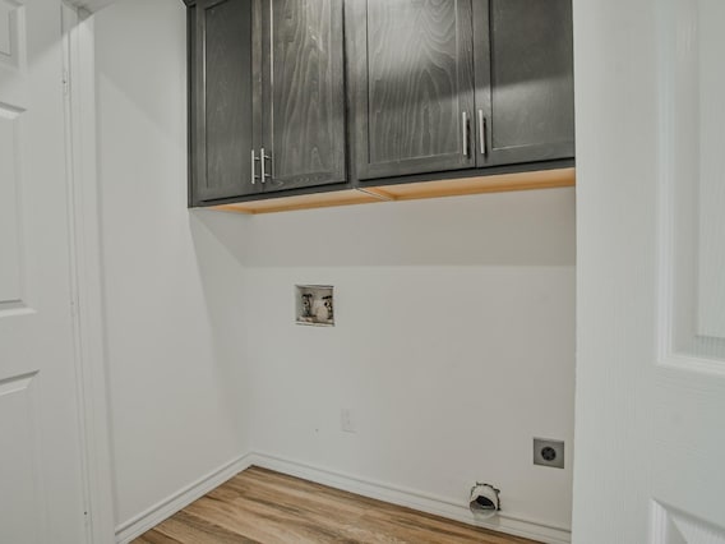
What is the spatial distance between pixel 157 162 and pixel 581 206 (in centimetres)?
183

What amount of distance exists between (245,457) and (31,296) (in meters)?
1.48

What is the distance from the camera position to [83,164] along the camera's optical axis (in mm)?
1468

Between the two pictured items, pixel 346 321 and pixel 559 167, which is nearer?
pixel 559 167

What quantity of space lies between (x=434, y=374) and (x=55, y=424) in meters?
1.50

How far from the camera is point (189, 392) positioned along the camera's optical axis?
200 cm

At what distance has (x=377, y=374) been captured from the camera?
198cm

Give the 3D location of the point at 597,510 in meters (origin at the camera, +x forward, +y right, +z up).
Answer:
(0.63, 0.38, -0.38)

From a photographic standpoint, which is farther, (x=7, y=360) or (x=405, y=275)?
(x=405, y=275)

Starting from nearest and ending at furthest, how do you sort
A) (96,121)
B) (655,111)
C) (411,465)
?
(655,111)
(96,121)
(411,465)

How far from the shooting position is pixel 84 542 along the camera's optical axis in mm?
1480

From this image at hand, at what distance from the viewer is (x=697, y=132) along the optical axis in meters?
0.52

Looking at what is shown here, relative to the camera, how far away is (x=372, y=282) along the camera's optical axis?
1.98 m

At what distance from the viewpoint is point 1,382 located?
4.06 feet

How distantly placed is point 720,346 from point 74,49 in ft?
6.53

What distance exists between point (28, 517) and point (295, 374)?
46.9 inches

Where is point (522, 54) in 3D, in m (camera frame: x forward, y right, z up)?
(1.26, 0.51, 0.70)

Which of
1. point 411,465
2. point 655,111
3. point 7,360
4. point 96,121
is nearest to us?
point 655,111

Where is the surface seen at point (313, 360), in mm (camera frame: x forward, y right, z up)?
(2151, -269, -487)

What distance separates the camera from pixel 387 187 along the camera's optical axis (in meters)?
1.54

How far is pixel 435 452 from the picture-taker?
1.85m

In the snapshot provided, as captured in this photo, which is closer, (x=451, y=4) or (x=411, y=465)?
(x=451, y=4)

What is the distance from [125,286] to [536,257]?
5.78 feet
